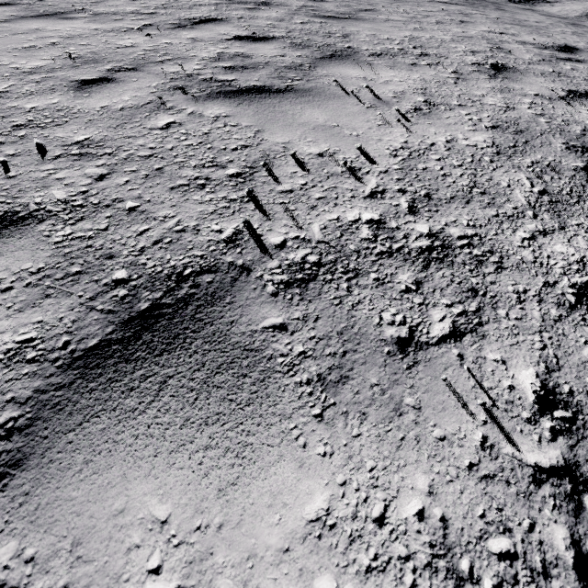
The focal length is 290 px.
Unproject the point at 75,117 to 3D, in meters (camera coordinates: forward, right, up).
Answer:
(2.17, -1.61, 1.31)

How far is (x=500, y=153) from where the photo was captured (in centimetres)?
221

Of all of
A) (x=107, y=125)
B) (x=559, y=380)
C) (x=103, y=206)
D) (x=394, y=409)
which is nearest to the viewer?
(x=394, y=409)

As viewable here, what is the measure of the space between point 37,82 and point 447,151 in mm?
3472

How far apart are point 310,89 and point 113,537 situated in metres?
3.40

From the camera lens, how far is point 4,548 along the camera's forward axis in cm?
74

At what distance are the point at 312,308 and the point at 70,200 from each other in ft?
4.73

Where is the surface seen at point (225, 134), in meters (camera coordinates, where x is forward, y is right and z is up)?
(2.14, -0.50, 1.16)

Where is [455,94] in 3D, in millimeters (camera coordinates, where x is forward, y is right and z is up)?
(3049, 1672, 2072)

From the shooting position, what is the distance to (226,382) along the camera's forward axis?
1026 mm

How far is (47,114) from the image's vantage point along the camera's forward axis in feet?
7.13

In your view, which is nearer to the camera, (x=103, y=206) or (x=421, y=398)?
(x=421, y=398)

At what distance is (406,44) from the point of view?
4.34 meters

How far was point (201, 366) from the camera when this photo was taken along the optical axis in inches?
41.6

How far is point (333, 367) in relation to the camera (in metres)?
1.08

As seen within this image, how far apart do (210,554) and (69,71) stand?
12.7ft

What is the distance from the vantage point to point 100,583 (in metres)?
0.71

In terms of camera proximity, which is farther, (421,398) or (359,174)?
(359,174)

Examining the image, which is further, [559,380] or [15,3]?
[15,3]

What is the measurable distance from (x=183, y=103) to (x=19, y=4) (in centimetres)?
483

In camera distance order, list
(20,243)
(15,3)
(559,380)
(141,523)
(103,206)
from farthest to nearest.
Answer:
(15,3) > (103,206) > (20,243) > (559,380) > (141,523)

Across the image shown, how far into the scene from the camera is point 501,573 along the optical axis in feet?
2.49

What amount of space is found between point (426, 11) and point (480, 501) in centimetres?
1014
